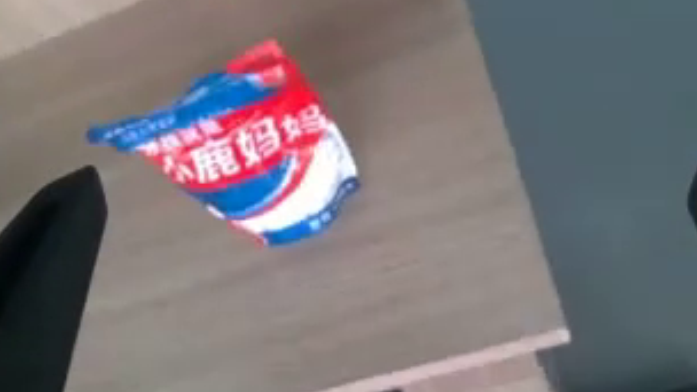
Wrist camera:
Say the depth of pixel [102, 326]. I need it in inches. 25
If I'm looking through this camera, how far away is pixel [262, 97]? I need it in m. 0.50
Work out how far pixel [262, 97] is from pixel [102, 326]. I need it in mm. 275
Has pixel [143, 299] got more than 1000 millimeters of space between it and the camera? no
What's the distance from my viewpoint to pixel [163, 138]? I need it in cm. 53
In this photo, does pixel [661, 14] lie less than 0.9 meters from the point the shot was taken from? no
